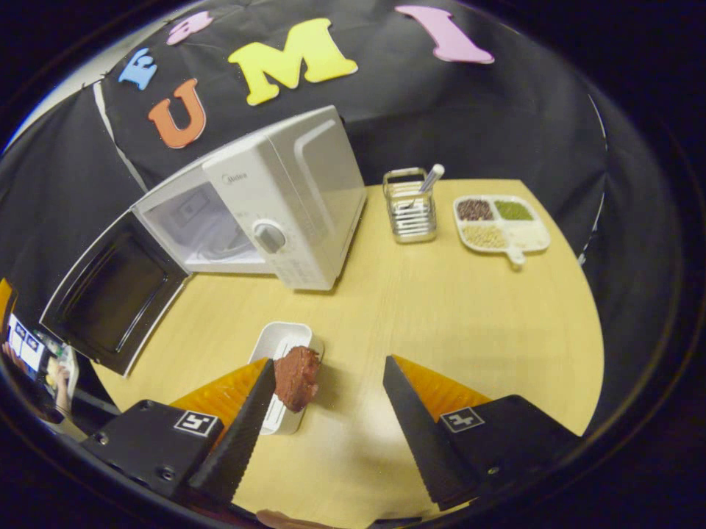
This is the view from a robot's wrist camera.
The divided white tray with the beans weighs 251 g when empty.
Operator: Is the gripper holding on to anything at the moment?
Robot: It doesn't appear to be; its jaws are open.
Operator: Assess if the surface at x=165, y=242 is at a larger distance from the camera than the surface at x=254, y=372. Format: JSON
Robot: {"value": true}
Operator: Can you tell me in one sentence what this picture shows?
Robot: A gripper with two jaws reaches over a light wooden table holding an open white microwave, a white dish with a brown lump, a wire holder and a divided tray of beans or grains, with colourful letters on a black backdrop.
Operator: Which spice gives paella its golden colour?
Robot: Saffron
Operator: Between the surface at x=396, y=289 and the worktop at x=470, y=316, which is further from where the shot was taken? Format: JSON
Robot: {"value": "surface at x=396, y=289"}
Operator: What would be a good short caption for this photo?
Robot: Gripper facing an open microwave on a table
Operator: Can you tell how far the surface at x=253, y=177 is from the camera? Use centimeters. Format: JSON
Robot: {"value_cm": 20.6}
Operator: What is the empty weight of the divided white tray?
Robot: 251 g
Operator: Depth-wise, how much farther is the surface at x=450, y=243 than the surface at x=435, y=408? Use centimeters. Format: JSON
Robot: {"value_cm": 29.6}
